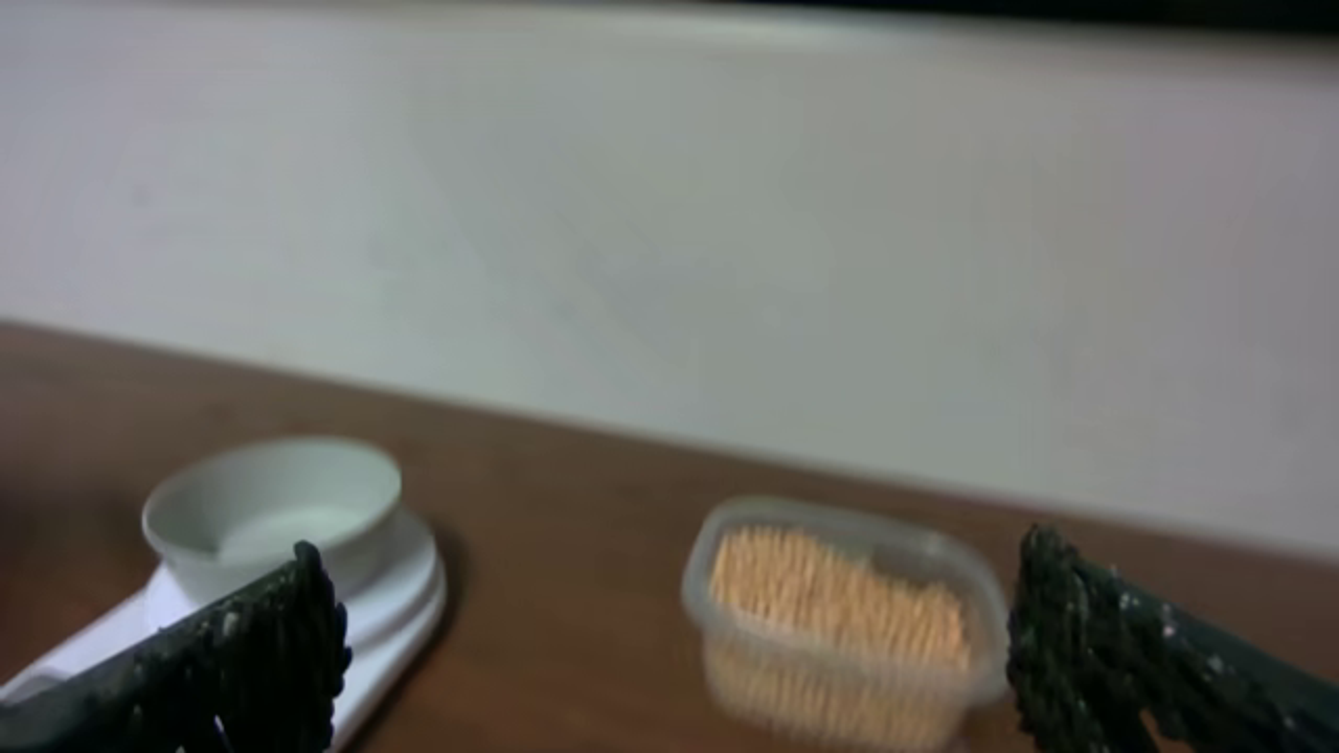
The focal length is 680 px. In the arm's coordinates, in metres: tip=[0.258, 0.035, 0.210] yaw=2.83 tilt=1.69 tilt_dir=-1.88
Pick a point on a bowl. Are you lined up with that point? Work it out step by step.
Bowl: at (281, 492)
Going straight down, the gripper lands: below the picture
Gap right in the picture ~ -0.219 m
Gap up in the picture ~ 0.280 m
Picture right, in the arm's axes = (cos(yaw), sin(yaw)) = (cos(2.83), sin(2.83)) = (-0.952, 0.307)
Picture up, in the arm's axes = (-sin(yaw), cos(yaw)) = (-0.307, -0.952)
Move = gap right * picture right + gap up * picture up = -0.219 * (-0.952, 0.307) + 0.280 * (-0.307, -0.952) = (0.123, -0.334) m
New position = tip + move = (0.258, 0.035) + (0.123, -0.334) = (0.381, -0.299) m
Distance to move = sqrt(0.123**2 + (-0.334)**2) = 0.356 m
Lined up (within 0.02 m)? 0.356 >= 0.02, so no
